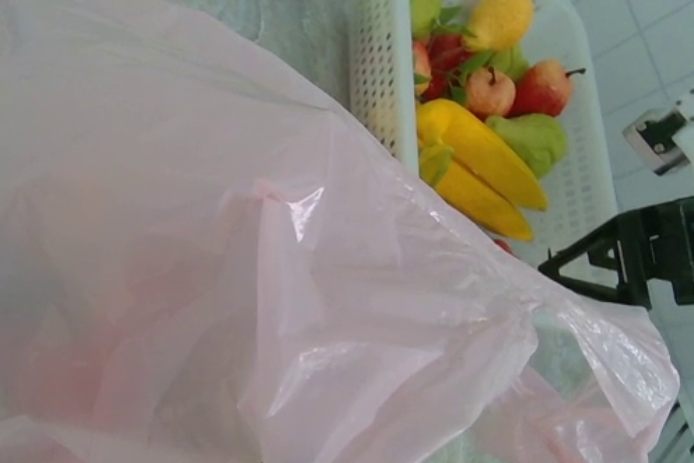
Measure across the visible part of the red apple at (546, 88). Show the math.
Real size ≈ 4.8 cm
Edges: (539, 112), (556, 60)
Size in pixels = √((556 − 539)² + (112 − 60)²) = 55 px
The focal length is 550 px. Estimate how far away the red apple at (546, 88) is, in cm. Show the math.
Depth = focal length × real size ÷ size in pixels = 550 × 4.8 ÷ 55 = 48.0 cm
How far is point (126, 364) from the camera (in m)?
0.284
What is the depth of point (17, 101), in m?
0.285
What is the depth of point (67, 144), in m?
0.281
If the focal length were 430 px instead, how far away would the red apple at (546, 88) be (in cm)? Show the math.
Depth = focal length × real size ÷ size in pixels = 430 × 4.8 ÷ 55 = 37.5 cm
